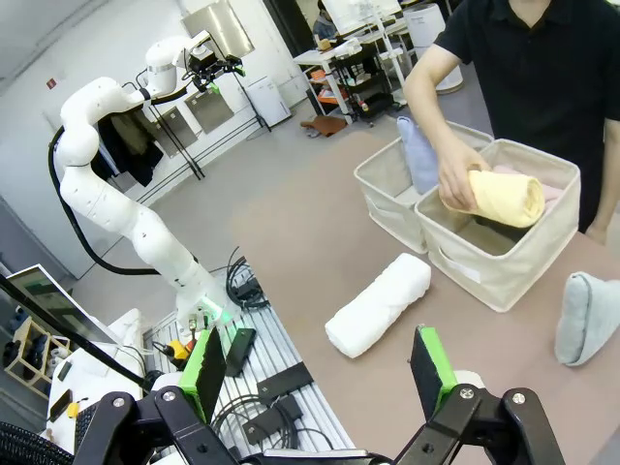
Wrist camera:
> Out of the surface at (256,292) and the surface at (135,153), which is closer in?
The surface at (256,292).
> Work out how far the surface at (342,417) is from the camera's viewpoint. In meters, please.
0.55m.
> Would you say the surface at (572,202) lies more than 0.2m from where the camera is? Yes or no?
Yes.
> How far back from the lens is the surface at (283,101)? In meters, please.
4.01m.
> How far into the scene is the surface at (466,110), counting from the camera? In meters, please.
2.65m.
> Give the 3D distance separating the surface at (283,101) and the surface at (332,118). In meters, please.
0.88m.
